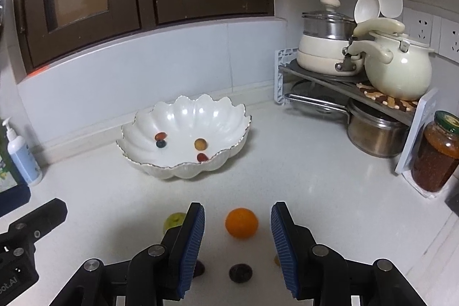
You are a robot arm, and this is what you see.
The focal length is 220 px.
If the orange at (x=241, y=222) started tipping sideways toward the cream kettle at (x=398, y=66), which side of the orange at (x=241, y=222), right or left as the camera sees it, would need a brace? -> right
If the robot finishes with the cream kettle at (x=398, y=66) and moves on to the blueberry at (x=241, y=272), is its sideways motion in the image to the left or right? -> left
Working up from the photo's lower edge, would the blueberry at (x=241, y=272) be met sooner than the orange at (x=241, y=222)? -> yes
